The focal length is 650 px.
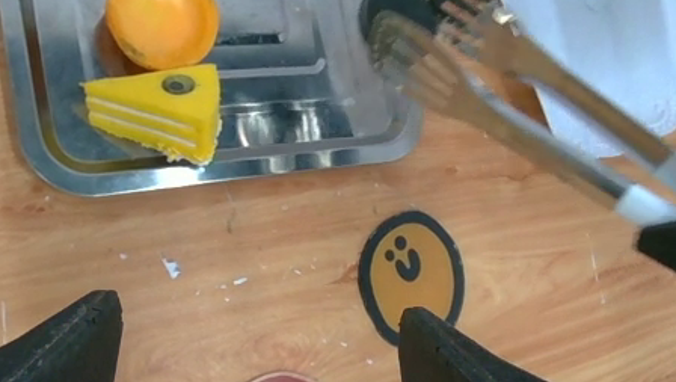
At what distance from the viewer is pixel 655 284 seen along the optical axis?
553 mm

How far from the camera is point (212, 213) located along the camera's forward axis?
0.38 metres

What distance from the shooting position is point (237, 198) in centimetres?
38.9

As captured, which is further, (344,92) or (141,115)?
(344,92)

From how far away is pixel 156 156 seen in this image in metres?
0.36

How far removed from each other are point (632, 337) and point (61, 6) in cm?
47.5

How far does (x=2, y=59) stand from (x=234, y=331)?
0.650ft

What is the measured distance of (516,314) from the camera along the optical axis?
0.48 meters

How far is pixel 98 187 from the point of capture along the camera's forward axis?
0.34m

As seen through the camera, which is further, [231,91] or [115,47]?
[231,91]

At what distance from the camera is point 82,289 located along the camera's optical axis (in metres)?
0.34

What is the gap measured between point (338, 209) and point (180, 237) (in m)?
0.11

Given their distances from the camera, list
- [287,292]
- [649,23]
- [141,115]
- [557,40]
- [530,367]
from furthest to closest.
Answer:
1. [649,23]
2. [557,40]
3. [530,367]
4. [287,292]
5. [141,115]

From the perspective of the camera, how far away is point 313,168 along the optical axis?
0.41 metres

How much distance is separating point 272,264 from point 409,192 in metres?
0.11

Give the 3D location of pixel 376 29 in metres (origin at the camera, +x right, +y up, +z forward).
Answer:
(0.018, 0.081, 0.338)

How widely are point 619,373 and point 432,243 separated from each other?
196 mm

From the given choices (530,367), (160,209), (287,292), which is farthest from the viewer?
(530,367)

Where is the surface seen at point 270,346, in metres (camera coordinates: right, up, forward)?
(-0.041, -0.093, 0.383)

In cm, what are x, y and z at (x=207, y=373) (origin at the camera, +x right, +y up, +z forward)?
(-7.5, -10.4, 36.1)

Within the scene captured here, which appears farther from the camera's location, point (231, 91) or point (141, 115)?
point (231, 91)

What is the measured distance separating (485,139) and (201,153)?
233 mm

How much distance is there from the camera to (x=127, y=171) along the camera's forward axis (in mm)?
351
